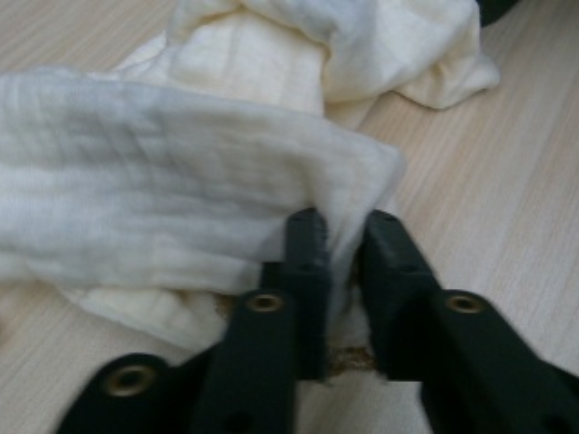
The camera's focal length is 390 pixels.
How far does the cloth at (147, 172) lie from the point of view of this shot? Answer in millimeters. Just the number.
98
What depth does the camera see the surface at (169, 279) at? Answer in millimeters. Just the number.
96
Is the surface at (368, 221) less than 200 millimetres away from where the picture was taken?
yes
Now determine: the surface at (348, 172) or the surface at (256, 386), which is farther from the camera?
surface at (348, 172)
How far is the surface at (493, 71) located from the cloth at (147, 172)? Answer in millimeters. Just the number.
131
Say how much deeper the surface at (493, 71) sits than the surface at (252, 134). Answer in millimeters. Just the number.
54
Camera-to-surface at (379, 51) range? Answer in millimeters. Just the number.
105
